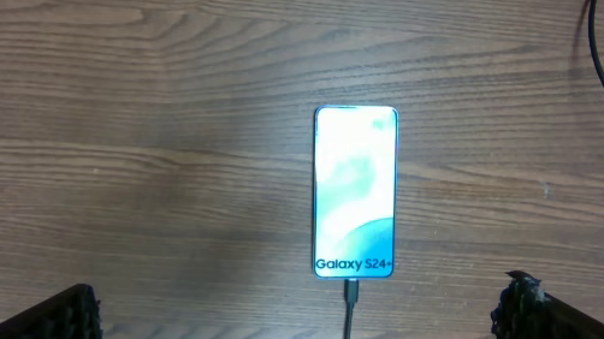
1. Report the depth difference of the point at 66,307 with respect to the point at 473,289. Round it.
Around -31 cm, I think.
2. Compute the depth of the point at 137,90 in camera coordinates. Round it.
I'd say 34 cm.
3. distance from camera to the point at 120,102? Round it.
34 cm.
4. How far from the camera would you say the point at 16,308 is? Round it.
About 34 cm from the camera.
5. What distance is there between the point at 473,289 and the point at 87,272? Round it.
Somewhere around 36 cm.
